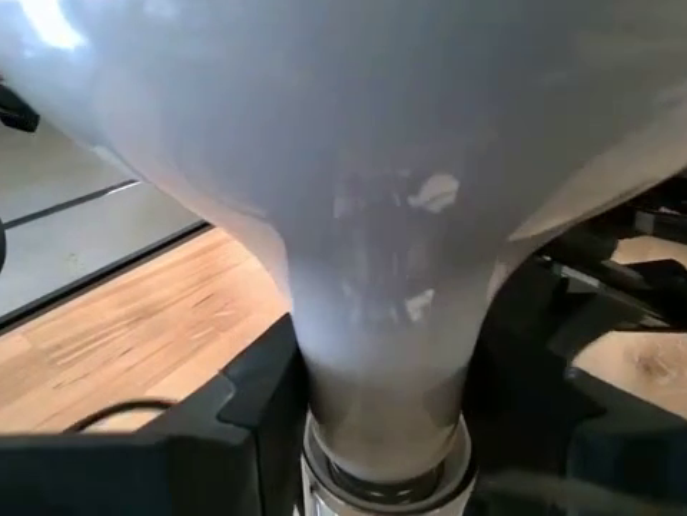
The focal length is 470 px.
Between point (298, 197) and the bulb @ (365, 129), what's the distance? Tell me briefly. Answer: Roughly 1.2 cm.
What's the range from the camera to the bulb @ (365, 129)? Tell me briefly. Answer: 4.6 cm, roughly.
how far away is point (2, 420) from point (568, 264)
Tell me briefly. Answer: Estimated: 22.8 cm.
Please identify which of point (2, 420) and point (418, 465) is nearest the camera. Answer in a sentence. Answer: Point (418, 465) is closer.
I want to know how far point (421, 443) is from the camera. Tell me briefly. Answer: About 8.8 cm from the camera.
Point (298, 197) is how far from the camera? Answer in a sentence. Answer: It's about 5.4 cm away.
